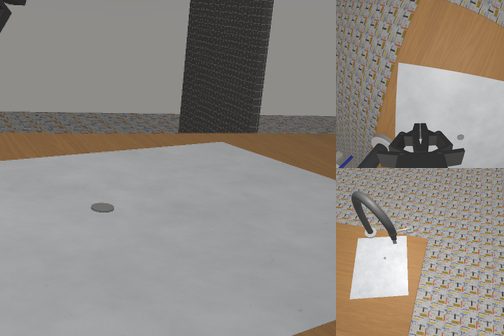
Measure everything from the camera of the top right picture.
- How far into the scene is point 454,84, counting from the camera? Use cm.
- Approximately 23.0 centimeters
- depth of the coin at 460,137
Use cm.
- Approximately 25.5 centimeters
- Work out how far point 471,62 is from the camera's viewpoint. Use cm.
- Approximately 21.0 centimeters
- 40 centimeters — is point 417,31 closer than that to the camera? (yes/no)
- Yes
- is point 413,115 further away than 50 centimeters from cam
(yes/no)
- No
